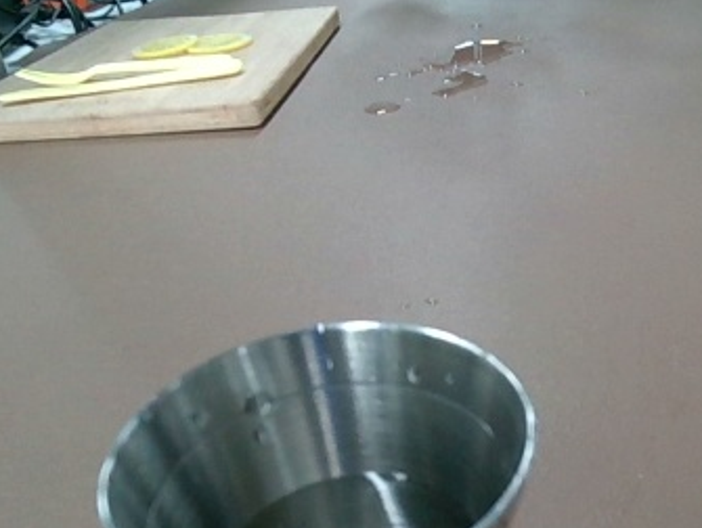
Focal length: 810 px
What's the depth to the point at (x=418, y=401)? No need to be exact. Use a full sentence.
Along the camera's viewing axis, the point at (x=418, y=401) is 11 cm out.
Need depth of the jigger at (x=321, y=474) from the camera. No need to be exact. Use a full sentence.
In this image, the depth of the jigger at (x=321, y=474) is roughly 11 cm.
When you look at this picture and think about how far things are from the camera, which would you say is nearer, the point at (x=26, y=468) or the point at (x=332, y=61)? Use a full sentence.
Between the point at (x=26, y=468) and the point at (x=332, y=61), the one that comes first in depth is the point at (x=26, y=468).
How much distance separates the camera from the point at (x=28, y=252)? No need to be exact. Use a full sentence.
From where the picture was taken, the point at (x=28, y=252) is about 44 cm away.
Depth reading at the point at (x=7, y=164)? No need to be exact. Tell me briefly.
The scene depth at the point at (x=7, y=164) is 58 cm.
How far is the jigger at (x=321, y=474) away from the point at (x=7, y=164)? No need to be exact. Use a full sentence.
The jigger at (x=321, y=474) and the point at (x=7, y=164) are 52 cm apart.
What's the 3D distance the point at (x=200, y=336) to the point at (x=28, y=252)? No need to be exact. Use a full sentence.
The segment joining the point at (x=200, y=336) and the point at (x=28, y=252) has a length of 15 cm.
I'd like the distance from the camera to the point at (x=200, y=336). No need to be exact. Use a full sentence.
Along the camera's viewing axis, the point at (x=200, y=336) is 35 cm out.
